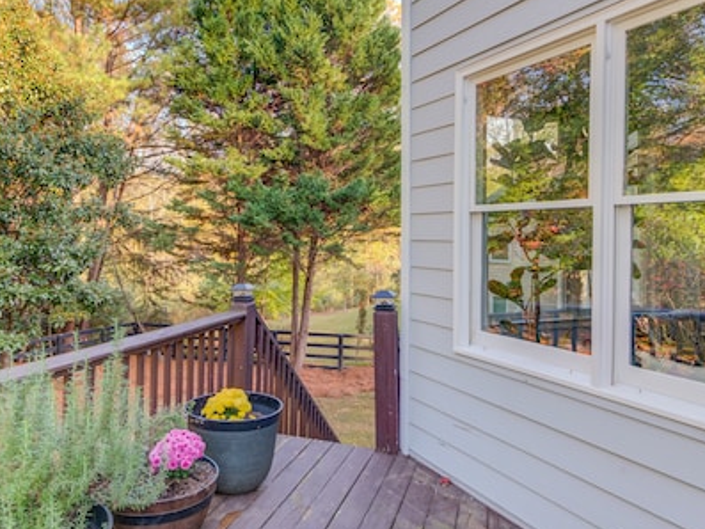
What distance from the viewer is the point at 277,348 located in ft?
12.1

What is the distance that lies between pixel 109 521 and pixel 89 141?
622 centimetres

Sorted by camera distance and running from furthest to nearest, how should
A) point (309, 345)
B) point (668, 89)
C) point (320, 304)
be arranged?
point (320, 304)
point (309, 345)
point (668, 89)

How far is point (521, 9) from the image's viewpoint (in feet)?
8.13

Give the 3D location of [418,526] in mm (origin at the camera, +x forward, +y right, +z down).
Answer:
(2472, 281, 1193)

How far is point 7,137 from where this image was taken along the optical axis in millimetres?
5742

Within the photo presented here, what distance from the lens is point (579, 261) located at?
2.42 m

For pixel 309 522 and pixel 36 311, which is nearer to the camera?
pixel 309 522

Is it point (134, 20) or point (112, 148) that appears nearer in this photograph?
point (112, 148)

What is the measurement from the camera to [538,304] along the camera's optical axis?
2.61m

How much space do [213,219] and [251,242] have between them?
2.85ft

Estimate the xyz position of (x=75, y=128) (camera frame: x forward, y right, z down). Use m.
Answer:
(6.42, -3.78, -1.85)

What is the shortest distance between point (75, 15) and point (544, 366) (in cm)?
927

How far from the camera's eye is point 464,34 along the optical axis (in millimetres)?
2797

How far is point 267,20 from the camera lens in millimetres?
8831

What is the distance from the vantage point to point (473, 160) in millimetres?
2826

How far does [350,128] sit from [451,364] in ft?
23.5

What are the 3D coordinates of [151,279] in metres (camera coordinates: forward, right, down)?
(10.00, -4.12, 0.31)

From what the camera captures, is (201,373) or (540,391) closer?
(540,391)

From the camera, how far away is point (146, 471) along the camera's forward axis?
1.87m

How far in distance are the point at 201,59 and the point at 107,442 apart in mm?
8620

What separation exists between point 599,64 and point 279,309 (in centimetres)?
919

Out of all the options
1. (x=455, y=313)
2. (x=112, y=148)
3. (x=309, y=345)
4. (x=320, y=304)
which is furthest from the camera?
(x=320, y=304)
